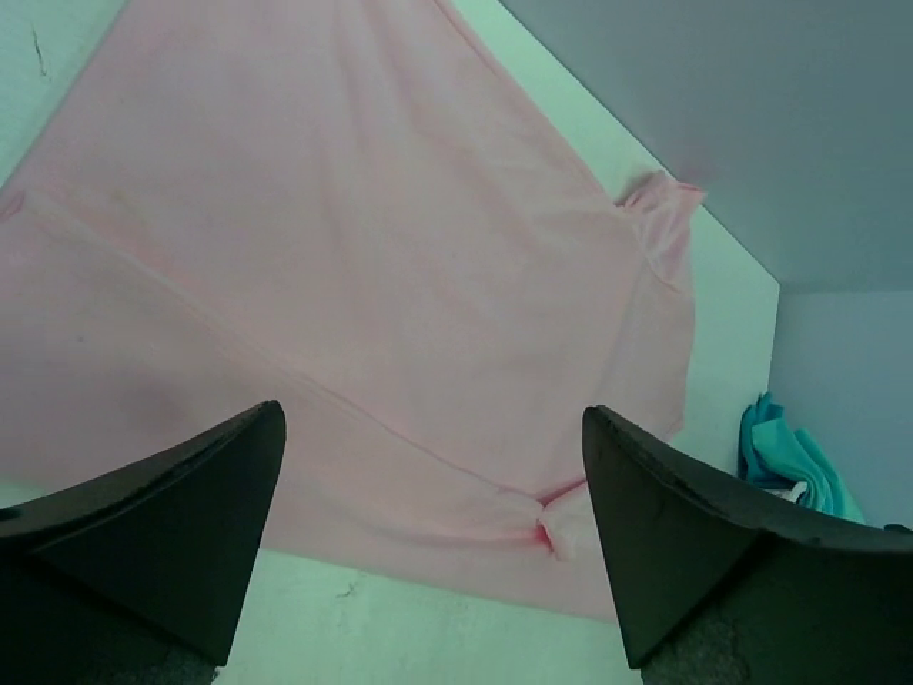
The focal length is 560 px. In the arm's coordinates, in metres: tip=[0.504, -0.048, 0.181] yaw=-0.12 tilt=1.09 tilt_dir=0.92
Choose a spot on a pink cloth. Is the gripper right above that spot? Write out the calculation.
Pink cloth: at (305, 203)
Spot straight below the gripper: (205, 378)
Gap right in the picture ≈ 0.050 m
Gap up in the picture ≈ 0.092 m
Picture right, in the arm's axes = (cos(yaw), sin(yaw)) = (cos(-0.12), sin(-0.12)) = (0.993, -0.120)
Picture up, in the arm's axes = (-sin(yaw), cos(yaw)) = (0.120, 0.993)
Move = gap right × picture right + gap up × picture up = 0.050 × (0.993, -0.120) + 0.092 × (0.120, 0.993) = (0.061, 0.085) m
Goal = tip + move = (0.504, -0.048) + (0.061, 0.085) = (0.565, 0.037) m
Length of the move = √(0.061² + 0.085²) = 0.105 m
Lined up (within 0.02 m)? 0.105 ≥ 0.02, so no
